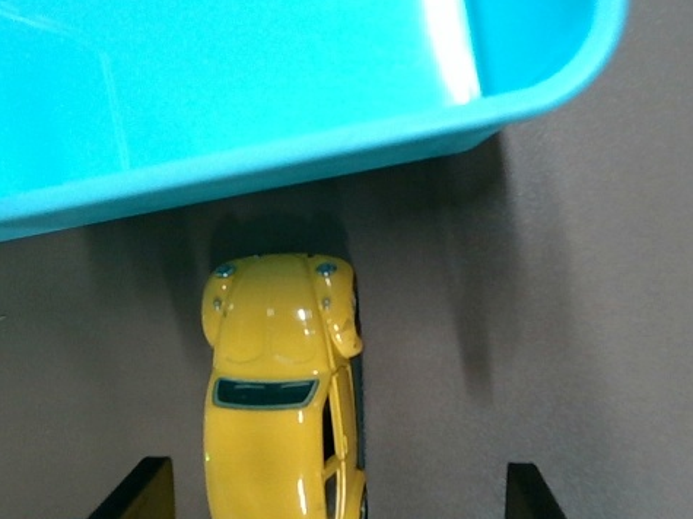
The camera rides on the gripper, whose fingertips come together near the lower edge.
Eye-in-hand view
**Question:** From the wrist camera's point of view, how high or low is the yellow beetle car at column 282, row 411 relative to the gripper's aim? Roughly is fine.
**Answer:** Move 3 cm up.

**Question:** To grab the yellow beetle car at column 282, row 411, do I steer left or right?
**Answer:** Hmm, left.

